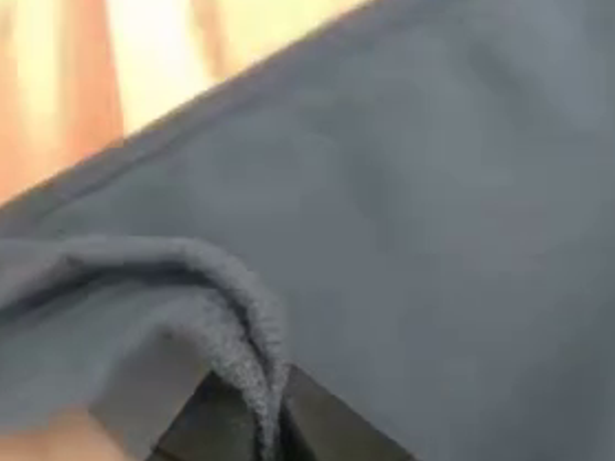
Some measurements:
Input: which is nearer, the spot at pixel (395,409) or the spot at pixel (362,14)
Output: the spot at pixel (395,409)
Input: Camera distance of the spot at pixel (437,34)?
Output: 12.2 inches
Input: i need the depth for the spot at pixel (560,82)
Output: 11.8 inches
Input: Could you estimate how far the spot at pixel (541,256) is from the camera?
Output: 11.2 inches
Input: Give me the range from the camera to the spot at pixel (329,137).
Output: 11.7 inches
